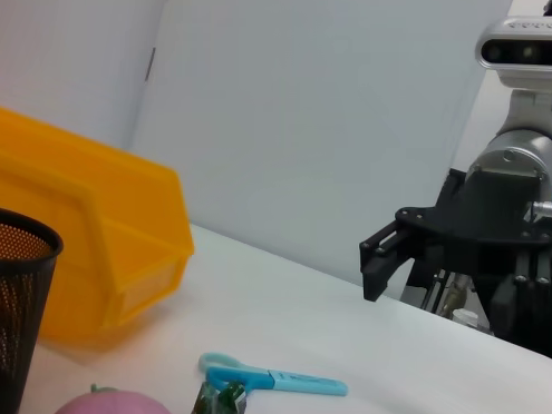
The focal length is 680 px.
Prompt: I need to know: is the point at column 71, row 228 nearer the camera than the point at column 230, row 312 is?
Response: Yes

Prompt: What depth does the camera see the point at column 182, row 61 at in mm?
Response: 875

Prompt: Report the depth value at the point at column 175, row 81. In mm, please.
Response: 882

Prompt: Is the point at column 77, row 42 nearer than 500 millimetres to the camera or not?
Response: No

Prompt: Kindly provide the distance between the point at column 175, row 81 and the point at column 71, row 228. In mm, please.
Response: 470

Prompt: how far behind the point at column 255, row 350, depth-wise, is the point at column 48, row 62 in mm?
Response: 99

